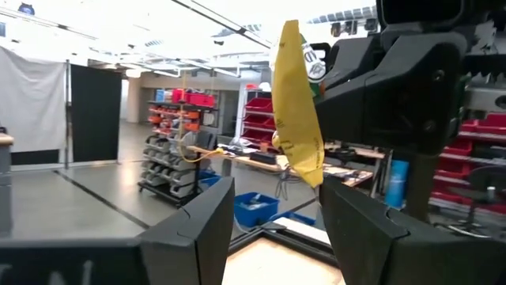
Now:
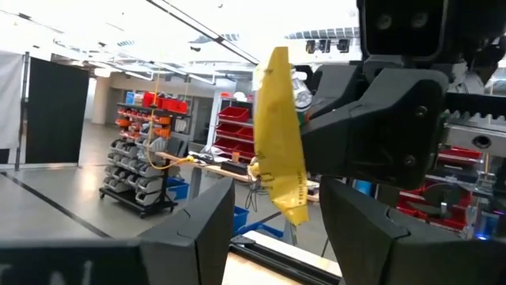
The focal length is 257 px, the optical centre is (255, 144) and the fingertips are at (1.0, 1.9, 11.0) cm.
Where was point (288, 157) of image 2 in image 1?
[304, 125]
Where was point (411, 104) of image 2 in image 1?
[428, 69]
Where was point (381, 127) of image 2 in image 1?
[399, 94]
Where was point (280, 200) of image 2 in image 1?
[299, 166]
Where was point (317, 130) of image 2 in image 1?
[331, 99]
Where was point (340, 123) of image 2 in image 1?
[354, 92]
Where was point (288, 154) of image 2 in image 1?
[304, 122]
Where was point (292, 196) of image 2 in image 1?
[311, 161]
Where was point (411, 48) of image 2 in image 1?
[433, 13]
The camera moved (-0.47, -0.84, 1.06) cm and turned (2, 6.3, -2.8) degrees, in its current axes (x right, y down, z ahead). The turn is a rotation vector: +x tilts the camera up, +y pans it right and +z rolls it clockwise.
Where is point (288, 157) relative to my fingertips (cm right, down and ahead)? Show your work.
Match in image 1: (304, 125)
Lens distortion: small
With the camera's turn undone = (304, 125) rotated by (-2, -6.3, 2.8) degrees = (276, 136)
Shift in y = 136 - 157 = -21 px
Pixels from centre = 136 - 144 = -8 px
Depth = (focal length * move down - pixels from centre * move ahead) / shift = (257 * (-0.84) - (-8) * 1.06) / (-21) = (-215.88 - (-8.48)) / (-21) = -207.4 / (-21) = 9.9 cm
Right of the camera = (x - centre x) * depth / focal length = (288 - 255) * 9.9 / 257 = 1.3 cm
Down from the camera = (y - centre y) * depth / focal length = (157 - 144) * 9.9 / 257 = 0.5 cm
Offset = (right, down, depth) - fingertips = (1.3, 0.5, 9.9) - (1.0, 1.9, 11.0) = (0.3, -1.4, -1.1) cm
Between the fingers? maybe
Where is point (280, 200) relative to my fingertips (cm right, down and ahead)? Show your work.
Match in image 1: (299, 166)
Lens distortion: small
With the camera's turn undone = (299, 166) rotated by (-2, -6.3, 2.8) degrees = (269, 176)
Shift in y = 176 - 200 = -24 px
Pixels from centre = 176 - 144 = 32 px
Depth = (focal length * move down - pixels from centre * move ahead) / shift = (257 * (-0.84) - 32 * 1.06) / (-24) = (-215.88 - 33.92) / (-24) = -249.8 / (-24) = 10.4 cm
Right of the camera = (x - centre x) * depth / focal length = (280 - 255) * 10.4 / 257 = 1.0 cm
Down from the camera = (y - centre y) * depth / focal length = (200 - 144) * 10.4 / 257 = 2.3 cm
Offset = (right, down, depth) - fingertips = (1.0, 2.3, 10.4) - (1.0, 1.9, 11.0) = (0.0, 0.4, -0.6) cm
Between the fingers? yes
